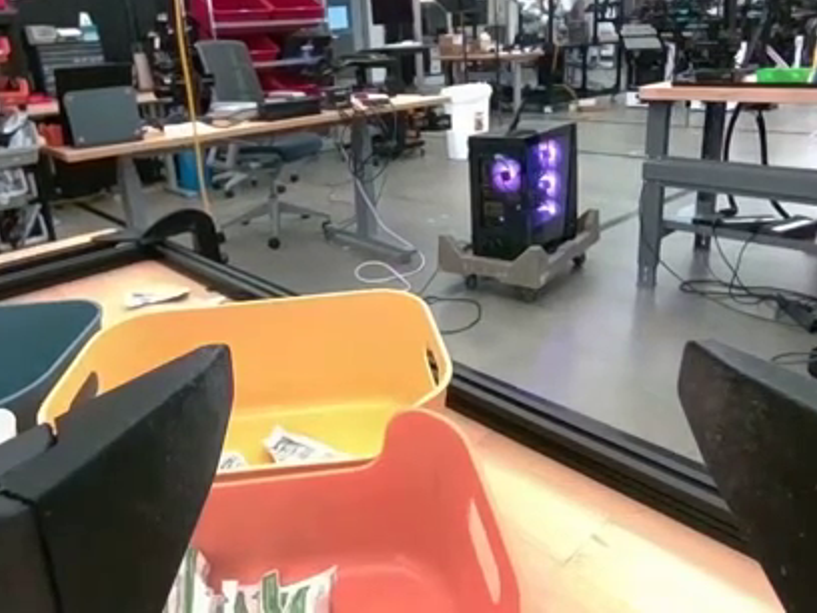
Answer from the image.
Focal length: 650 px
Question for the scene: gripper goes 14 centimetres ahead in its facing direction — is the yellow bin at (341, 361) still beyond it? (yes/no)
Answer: Yes
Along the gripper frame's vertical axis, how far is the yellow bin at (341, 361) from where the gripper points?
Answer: The gripper should go 17.0 centimetres down.
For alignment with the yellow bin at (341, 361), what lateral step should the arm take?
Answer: My estimate is 4.5 centimetres to the left.
